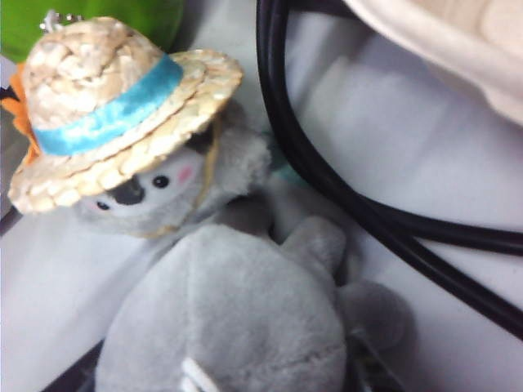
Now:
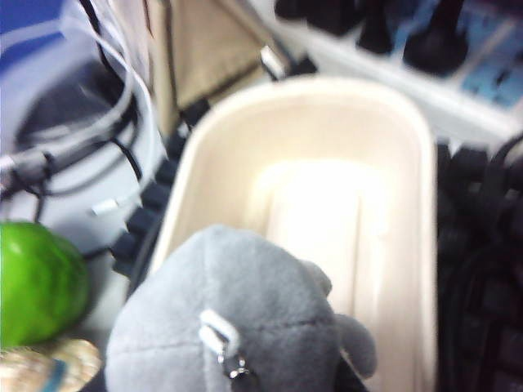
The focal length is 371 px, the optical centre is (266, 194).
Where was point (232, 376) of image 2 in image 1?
moved
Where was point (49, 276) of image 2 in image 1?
out of view
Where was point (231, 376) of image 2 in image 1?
moved
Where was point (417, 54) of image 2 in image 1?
out of view
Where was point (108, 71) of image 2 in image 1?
out of view
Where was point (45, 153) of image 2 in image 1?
out of view
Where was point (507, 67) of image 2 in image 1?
out of view
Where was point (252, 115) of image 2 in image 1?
out of view
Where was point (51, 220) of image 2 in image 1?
out of view
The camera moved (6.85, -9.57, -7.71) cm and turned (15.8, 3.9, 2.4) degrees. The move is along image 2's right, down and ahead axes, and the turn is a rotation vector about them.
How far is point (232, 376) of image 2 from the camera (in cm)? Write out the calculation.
In image 1: it moved, so can't triangulate
Estimated depth: about 7.2 cm
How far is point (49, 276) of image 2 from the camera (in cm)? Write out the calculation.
In image 1: out of view, so can't triangulate
Estimated depth: about 20.9 cm
